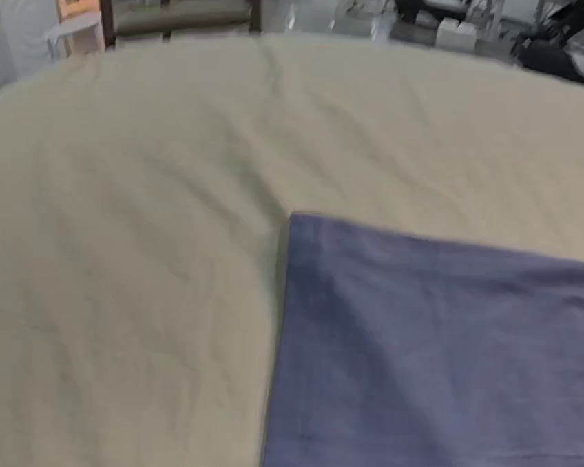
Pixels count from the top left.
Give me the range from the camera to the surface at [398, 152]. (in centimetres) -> 38.4 centimetres
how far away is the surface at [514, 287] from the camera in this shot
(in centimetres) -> 24.8 centimetres
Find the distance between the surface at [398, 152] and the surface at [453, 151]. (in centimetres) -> 6.6 centimetres
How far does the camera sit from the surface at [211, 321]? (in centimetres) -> 22.8 centimetres
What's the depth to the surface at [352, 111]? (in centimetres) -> 45.8 centimetres
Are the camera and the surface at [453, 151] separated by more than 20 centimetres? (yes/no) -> yes
